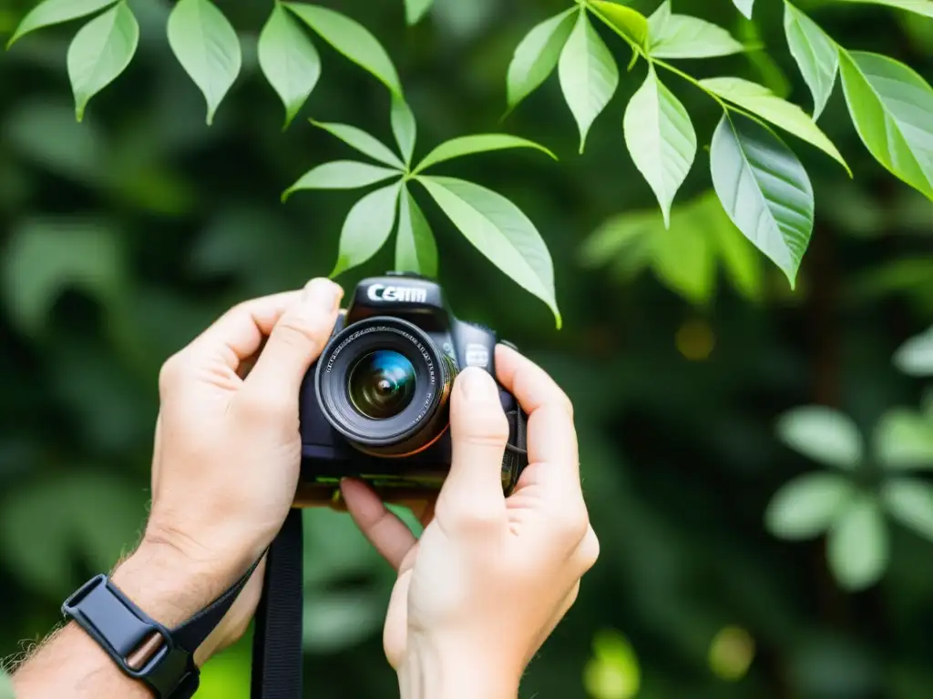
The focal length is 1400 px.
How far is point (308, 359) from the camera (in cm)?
65.7
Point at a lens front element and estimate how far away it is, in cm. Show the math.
Pixel: (382, 384)
Opposite edges: (362, 414), (401, 354)
Apparent span = sqrt((401 - 362)**2 + (414 - 354)**2) = 72 px
Actual span ~ 3.4 cm
Depth = focal length * actual span / apparent span = 1400 * 3.4 / 72 = 66.1 cm
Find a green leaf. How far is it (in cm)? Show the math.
Pixel: (763, 190)
Opposite edges: (727, 114), (794, 283)
Apparent span = sqrt((794 - 727)**2 + (283 - 114)**2) = 182 px
Actual span ~ 7.3 cm
Depth = focal length * actual span / apparent span = 1400 * 7.3 / 182 = 56.2 cm
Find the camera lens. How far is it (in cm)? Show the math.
Pixel: (385, 387)
Opposite edges: (343, 329), (430, 444)
Apparent span = sqrt((430 - 343)**2 + (444 - 329)**2) = 144 px
Actual span ~ 6.7 cm
Depth = focal length * actual span / apparent span = 1400 * 6.7 / 144 = 65.1 cm
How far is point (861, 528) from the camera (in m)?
0.790
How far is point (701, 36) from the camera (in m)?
0.577
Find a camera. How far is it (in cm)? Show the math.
Pixel: (394, 393)
Opposite edges: (331, 500), (440, 288)
Apparent span = sqrt((440 - 331)**2 + (500 - 288)**2) = 238 px
Actual span ~ 11.1 cm
Depth = focal length * actual span / apparent span = 1400 * 11.1 / 238 = 65.3 cm
